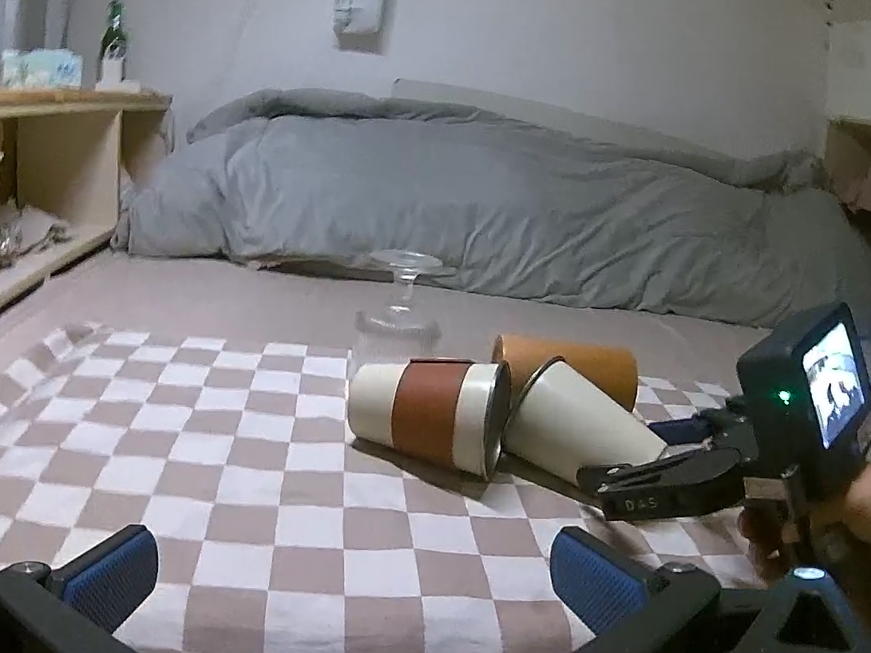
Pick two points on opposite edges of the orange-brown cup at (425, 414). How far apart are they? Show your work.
True span ~ 6.8 cm
Endpoints: (417, 458), (436, 360)
Span in pixels = sqrt((436 - 417)**2 + (458 - 360)**2) = 100 px
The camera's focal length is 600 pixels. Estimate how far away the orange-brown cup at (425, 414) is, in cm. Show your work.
Distance from the camera = focal length * true span / span in pixels = 600 * 6.8 / 100 = 40.8 cm
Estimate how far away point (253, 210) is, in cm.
106.7
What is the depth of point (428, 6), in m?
1.25
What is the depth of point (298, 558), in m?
0.32
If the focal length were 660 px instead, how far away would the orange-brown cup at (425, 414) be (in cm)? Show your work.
Distance from the camera = focal length * true span / span in pixels = 660 * 6.8 / 100 = 44.9 cm
